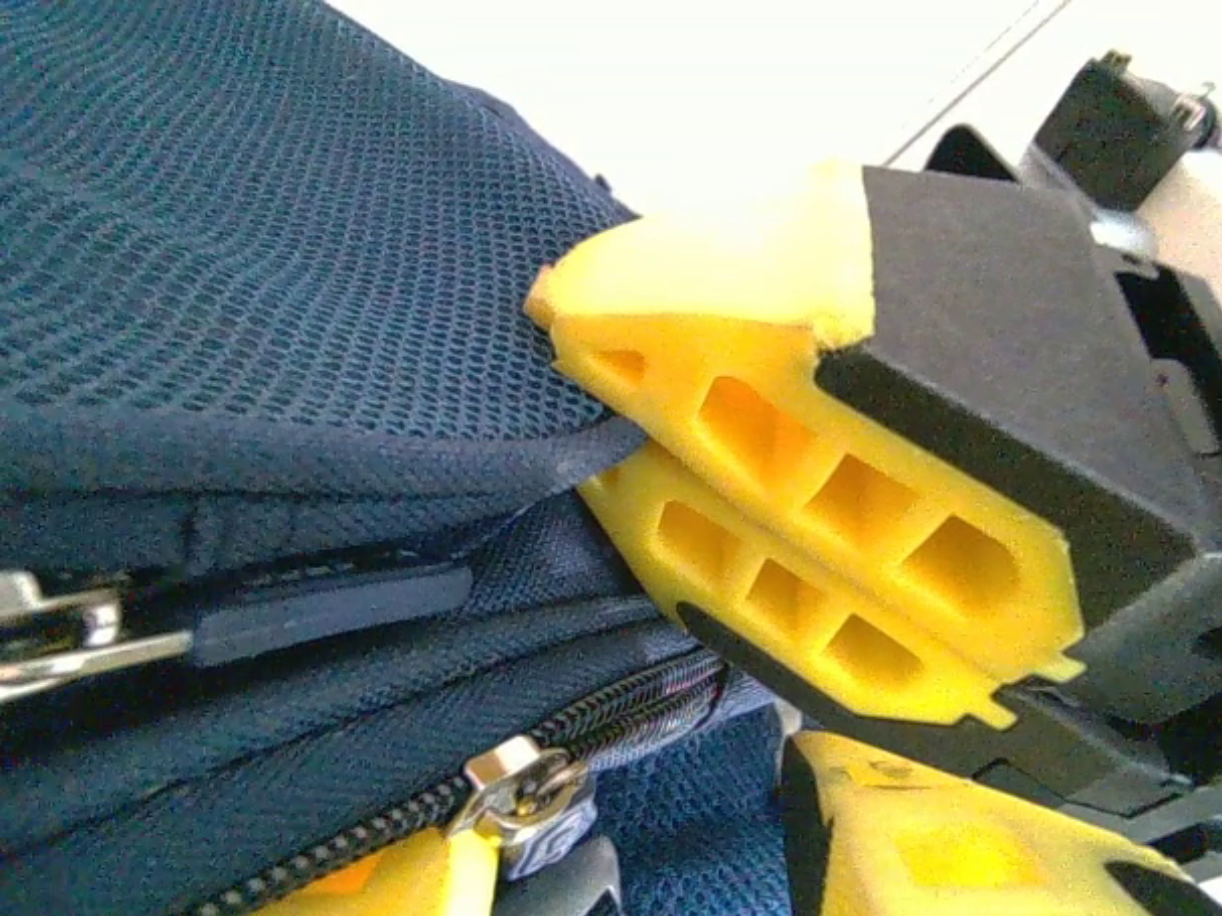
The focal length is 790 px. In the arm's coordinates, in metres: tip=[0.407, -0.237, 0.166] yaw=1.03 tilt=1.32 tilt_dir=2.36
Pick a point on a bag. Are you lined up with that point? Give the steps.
Bag: pixel (302, 242)
Going straight down, the gripper lands at: (644, 778)
Offset right in the image ≈ -0.059 m
Offset up in the image ≈ 0.031 m
Image right, in the arm's axes = (cos(yaw), sin(yaw)) = (cos(1.03), sin(1.03)) = (0.515, 0.857)
Image up, in the arm's axes = (-sin(yaw), cos(yaw)) = (-0.857, 0.515)
Move = offset right * image right + offset up * image up = -0.059 * (0.515, 0.857) + 0.031 * (-0.857, 0.515) = (-0.057, -0.035) m
Target = tip + move = (0.407, -0.237) + (-0.057, -0.035) = (0.350, -0.272) m
Distance to move = sqrt((-0.057)^2 + (-0.035)^2) = 0.067 m
Lined up (within 0.02 m)? 0.067 >= 0.02, so no
